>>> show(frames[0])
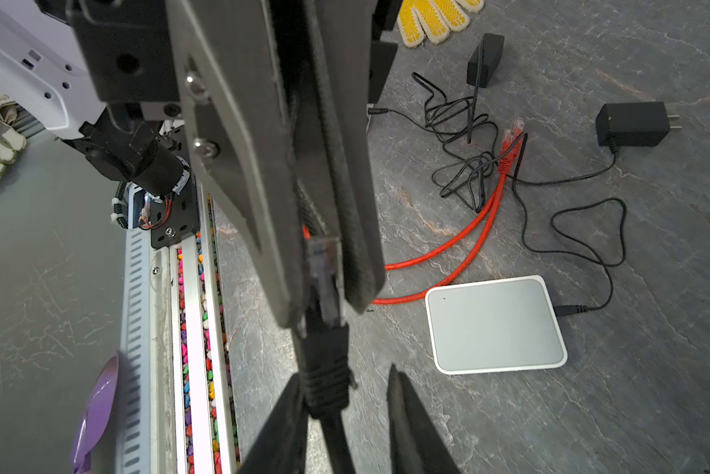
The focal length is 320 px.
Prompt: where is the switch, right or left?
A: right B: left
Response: A

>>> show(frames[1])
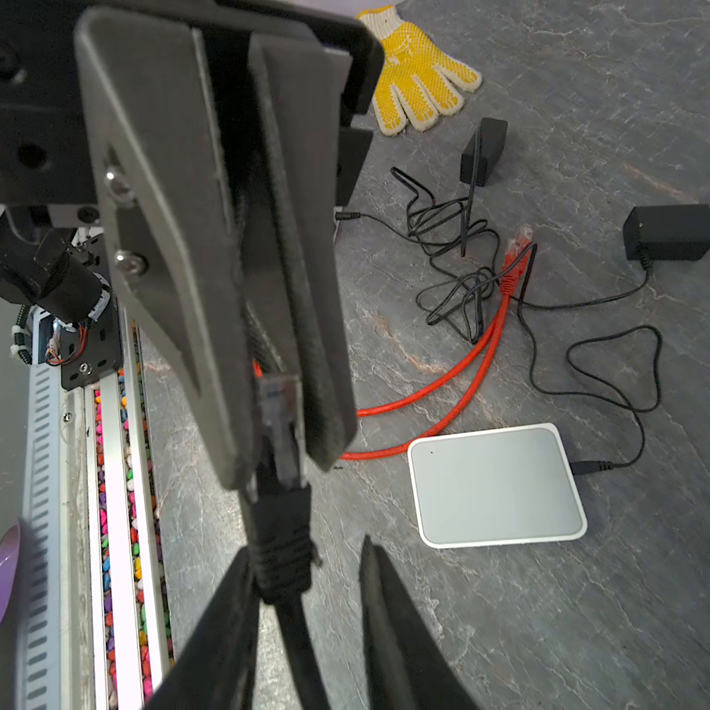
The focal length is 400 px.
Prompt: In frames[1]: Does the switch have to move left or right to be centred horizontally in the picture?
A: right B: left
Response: B

